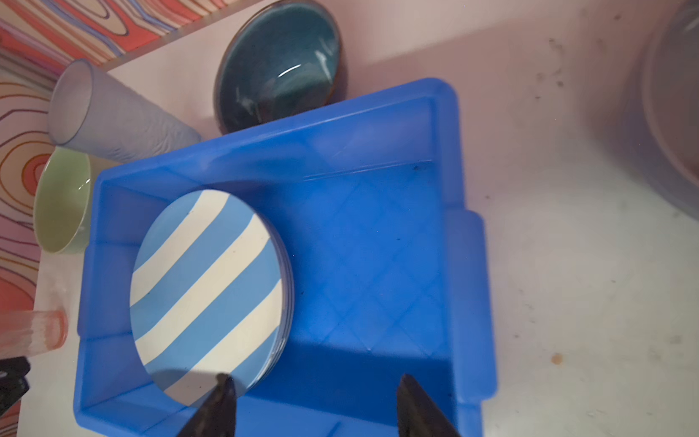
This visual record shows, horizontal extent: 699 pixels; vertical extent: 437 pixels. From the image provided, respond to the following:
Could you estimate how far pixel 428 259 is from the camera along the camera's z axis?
0.252 metres

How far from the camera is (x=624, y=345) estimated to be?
0.209m

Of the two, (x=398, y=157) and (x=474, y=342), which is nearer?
(x=474, y=342)

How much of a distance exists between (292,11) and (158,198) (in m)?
0.258

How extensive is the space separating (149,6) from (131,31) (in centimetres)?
7.6

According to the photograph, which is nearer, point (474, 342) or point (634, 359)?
point (474, 342)

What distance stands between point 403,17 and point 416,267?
9.24 inches

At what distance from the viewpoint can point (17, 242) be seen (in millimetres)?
495

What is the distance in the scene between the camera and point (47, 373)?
424 mm

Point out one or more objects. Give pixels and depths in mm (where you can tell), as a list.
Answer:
- lavender bowl [694,108]
- striped plate [209,297]: 271 mm
- bin [467,284]: 155 mm
- pale green bowl [61,205]: 406 mm

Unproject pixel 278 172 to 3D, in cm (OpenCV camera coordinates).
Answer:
(-7.2, -4.3, 27.7)

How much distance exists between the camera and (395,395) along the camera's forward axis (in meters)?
0.243

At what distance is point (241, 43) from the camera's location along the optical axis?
0.938 ft

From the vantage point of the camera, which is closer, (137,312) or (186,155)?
(186,155)

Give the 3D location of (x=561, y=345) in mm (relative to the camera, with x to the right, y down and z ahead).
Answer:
(150, 86, 219)

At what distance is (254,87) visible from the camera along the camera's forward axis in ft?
1.023

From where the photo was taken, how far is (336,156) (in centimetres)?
25.0

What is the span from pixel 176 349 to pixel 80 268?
0.325m
